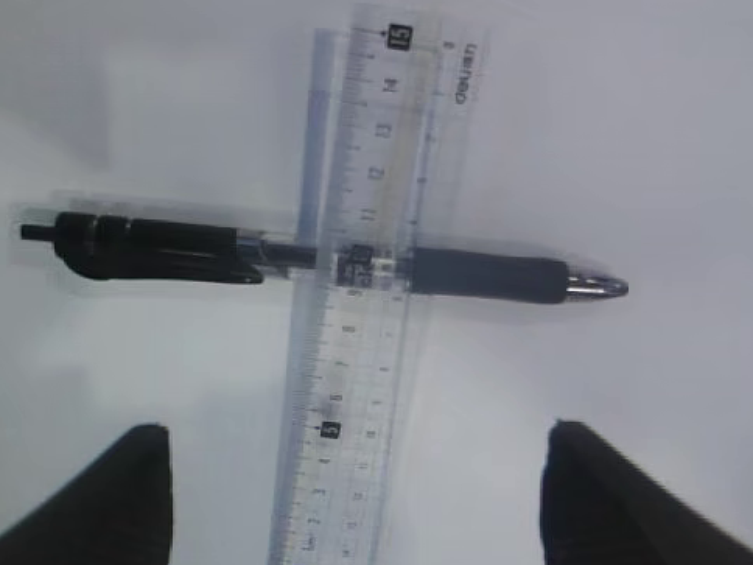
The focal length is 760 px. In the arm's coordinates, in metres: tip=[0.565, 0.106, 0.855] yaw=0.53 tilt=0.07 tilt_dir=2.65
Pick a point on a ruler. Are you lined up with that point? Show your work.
Ruler: pixel (366, 319)
Spot straight below the gripper: (365, 313)
Offset right in the image ≈ 0.000 m
Offset up in the image ≈ -0.001 m
Image right, in the arm's axes = (cos(yaw), sin(yaw)) = (cos(0.53), sin(0.53)) = (0.863, 0.506)
Image up, in the arm's axes = (-sin(yaw), cos(yaw)) = (-0.506, 0.863)
Move = offset right × image right + offset up × image up = 0.000 × (0.863, 0.506) + (-0.001) × (-0.506, 0.863) = (0.001, -0.001) m
Goal = tip + move = (0.565, 0.106) + (0.001, -0.001) = (0.566, 0.105) m
Length of the move = √(0.001² + (-0.001)²) = 0.001 m
Lined up (within 0.02 m)? 0.001 < 0.02, so yes
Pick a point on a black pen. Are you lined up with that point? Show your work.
Black pen: pixel (313, 259)
Spot straight below the gripper: (365, 313)
Offset right in the image ≈ -0.012 m
Offset up in the image ≈ 0.014 m
Image right, in the arm's axes = (cos(yaw), sin(yaw)) = (cos(0.53), sin(0.53)) = (0.863, 0.506)
Image up, in the arm's axes = (-sin(yaw), cos(yaw)) = (-0.506, 0.863)
Move = offset right × image right + offset up × image up = -0.012 × (0.863, 0.506) + 0.014 × (-0.506, 0.863) = (-0.017, 0.006) m
Goal = tip + move = (0.565, 0.106) + (-0.017, 0.006) = (0.548, 0.112) m
Length of the move = √((-0.017)² + 0.006²) = 0.018 m
Lined up (within 0.02 m)? 0.018 < 0.02, so yes
